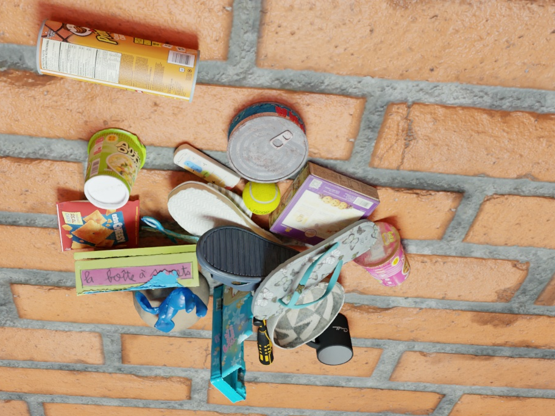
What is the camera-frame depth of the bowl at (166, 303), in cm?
115.7
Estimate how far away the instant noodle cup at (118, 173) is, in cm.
90.4
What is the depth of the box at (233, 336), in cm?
109.4
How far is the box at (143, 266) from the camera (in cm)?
102.9
